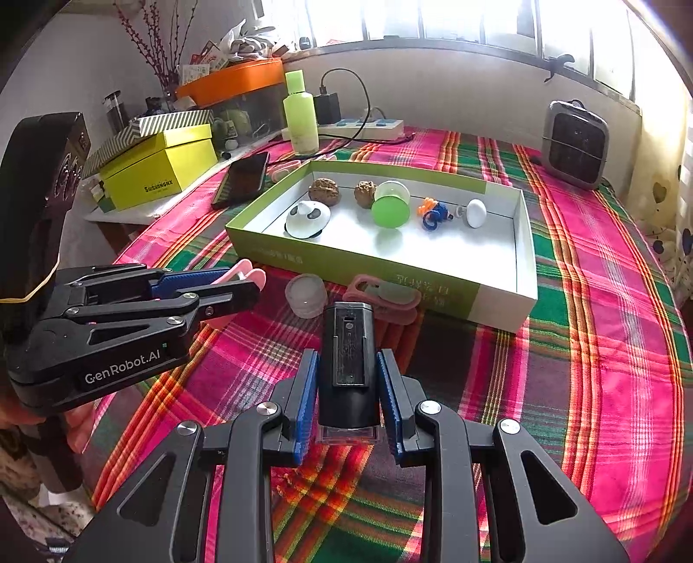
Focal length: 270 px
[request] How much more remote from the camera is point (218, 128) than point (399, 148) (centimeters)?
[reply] 15.7
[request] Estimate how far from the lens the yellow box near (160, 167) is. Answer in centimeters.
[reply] 37.1
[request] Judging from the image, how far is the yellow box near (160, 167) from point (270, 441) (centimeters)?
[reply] 52.0
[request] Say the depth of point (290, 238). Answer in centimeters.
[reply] 18.2
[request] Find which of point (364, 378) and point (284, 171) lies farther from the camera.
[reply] point (284, 171)
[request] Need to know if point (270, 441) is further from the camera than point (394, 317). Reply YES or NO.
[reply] NO
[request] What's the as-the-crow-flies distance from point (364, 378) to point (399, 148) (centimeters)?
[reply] 38.9
